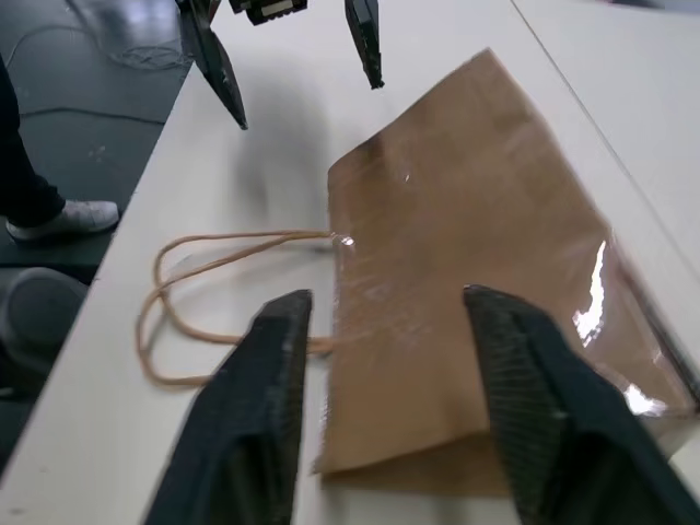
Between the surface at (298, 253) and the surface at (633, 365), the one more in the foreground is the surface at (633, 365).
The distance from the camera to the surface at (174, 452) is 5.9 cm.
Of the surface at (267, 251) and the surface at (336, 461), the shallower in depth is the surface at (336, 461).
